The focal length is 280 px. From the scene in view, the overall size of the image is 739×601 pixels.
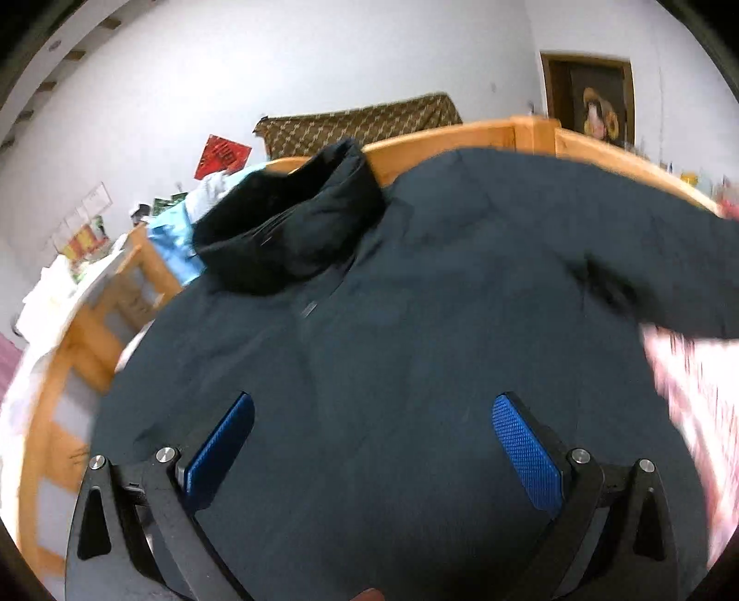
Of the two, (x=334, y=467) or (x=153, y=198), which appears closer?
(x=334, y=467)

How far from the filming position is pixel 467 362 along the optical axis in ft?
0.609

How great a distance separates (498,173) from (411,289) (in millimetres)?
141

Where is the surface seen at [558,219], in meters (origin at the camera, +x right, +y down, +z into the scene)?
(0.152, -0.072, 0.185)

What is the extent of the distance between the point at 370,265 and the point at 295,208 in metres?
0.090

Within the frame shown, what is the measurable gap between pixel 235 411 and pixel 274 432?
127 millimetres

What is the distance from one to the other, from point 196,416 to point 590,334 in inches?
13.16

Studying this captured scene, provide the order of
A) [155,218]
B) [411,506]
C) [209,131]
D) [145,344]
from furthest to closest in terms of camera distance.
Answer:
[209,131] → [155,218] → [145,344] → [411,506]

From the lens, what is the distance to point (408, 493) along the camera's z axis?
0.146 metres

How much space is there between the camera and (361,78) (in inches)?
53.74

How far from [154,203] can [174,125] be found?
0.557 metres

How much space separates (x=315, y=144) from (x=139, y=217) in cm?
134.2

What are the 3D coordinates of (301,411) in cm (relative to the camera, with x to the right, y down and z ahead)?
(-5.6, 8.2, 20.5)

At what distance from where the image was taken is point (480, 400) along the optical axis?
6.58 inches

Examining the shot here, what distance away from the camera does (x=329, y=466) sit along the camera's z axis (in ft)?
0.568

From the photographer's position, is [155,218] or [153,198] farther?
[153,198]

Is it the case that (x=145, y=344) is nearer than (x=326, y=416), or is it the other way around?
(x=326, y=416)

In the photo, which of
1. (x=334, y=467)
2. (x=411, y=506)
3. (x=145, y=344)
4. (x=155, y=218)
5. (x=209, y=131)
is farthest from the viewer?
(x=209, y=131)

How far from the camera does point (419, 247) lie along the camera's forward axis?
0.243 meters

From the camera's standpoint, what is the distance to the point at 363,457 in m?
0.172

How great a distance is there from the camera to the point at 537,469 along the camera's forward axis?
2.58 inches

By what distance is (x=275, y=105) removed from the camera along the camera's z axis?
52.77 inches

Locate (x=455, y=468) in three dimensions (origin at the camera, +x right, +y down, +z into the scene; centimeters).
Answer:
(5.1, 9.9, 14.7)
